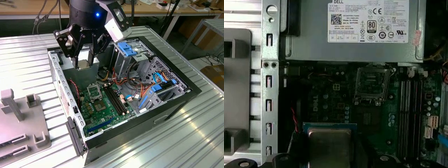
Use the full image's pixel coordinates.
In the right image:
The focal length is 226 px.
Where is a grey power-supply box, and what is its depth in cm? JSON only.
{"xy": [361, 17], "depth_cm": 21.5}
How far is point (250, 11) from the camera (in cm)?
37.5
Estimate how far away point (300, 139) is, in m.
0.148
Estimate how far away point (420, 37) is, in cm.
21.5
